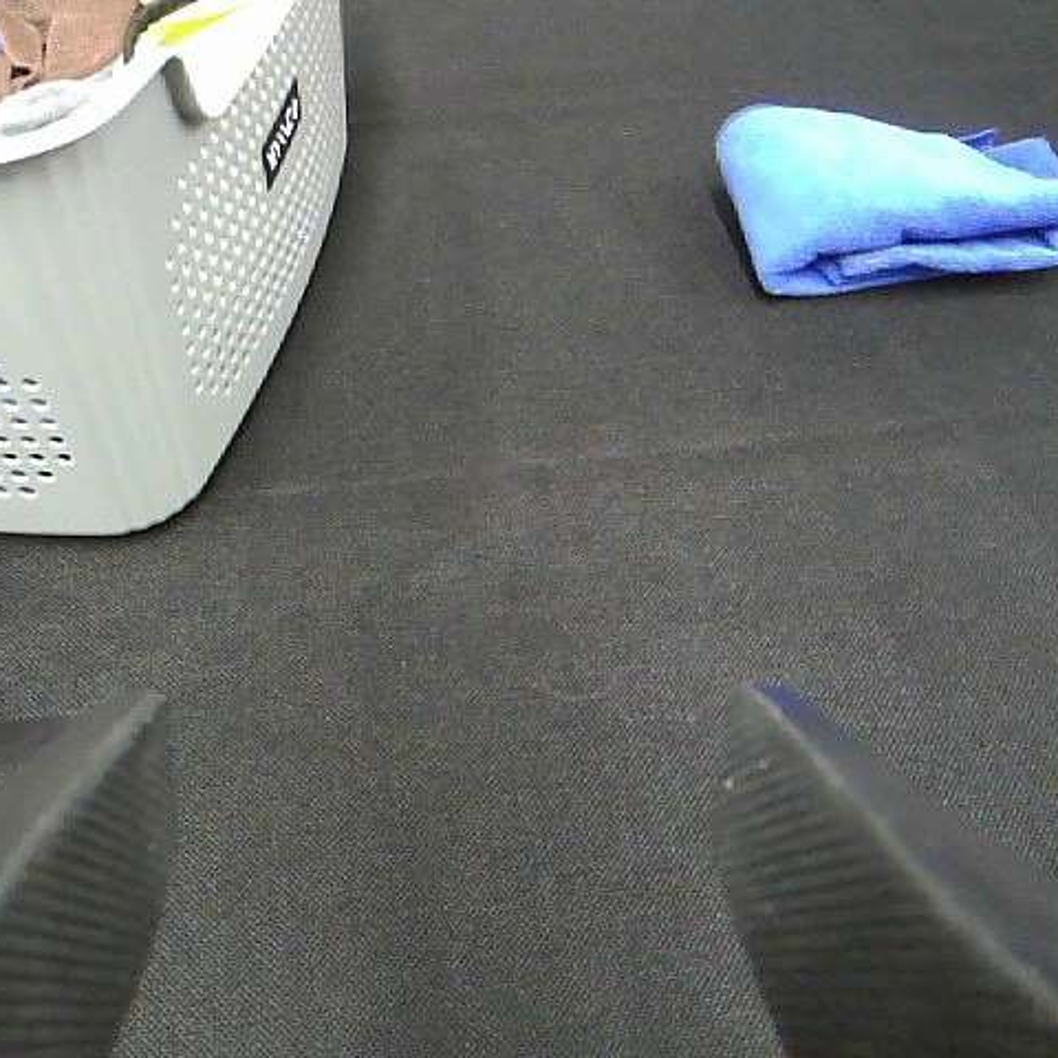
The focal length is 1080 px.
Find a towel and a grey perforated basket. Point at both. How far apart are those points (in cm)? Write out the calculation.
Towel: at (907, 199), depth ≈ 50.9 cm
Grey perforated basket: at (73, 331), depth ≈ 36.0 cm
Offset in the image plane ≈ 34.6 cm
Depth offset = 50.9 - 36.0 = 14.9 cm
Distance = sqrt(offset in the image plane^2 + depth offset^2) = sqrt(34.6^2 + 14.9^2) = 37.7 cm
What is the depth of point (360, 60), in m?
0.69
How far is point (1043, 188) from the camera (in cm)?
51.4
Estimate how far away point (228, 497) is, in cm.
46.2
